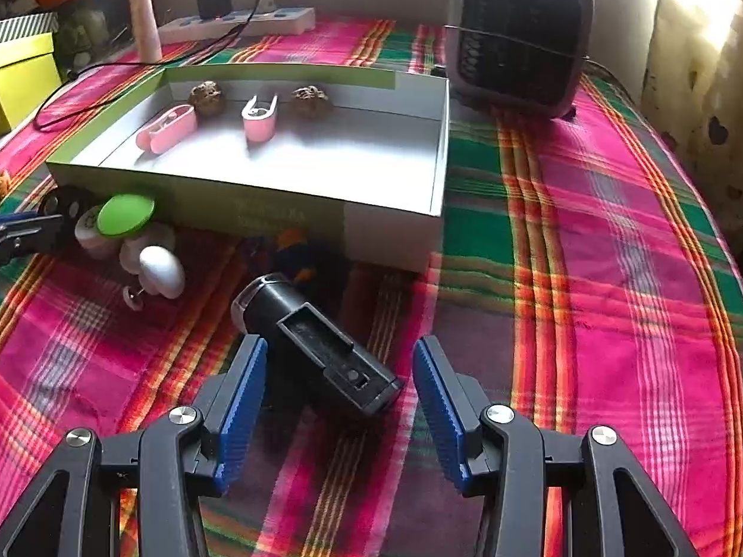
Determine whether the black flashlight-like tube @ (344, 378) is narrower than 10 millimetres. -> nope
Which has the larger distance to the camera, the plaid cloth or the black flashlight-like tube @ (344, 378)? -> the plaid cloth
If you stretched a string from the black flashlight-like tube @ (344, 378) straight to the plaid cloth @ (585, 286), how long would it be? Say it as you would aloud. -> one hundred thirty-one millimetres
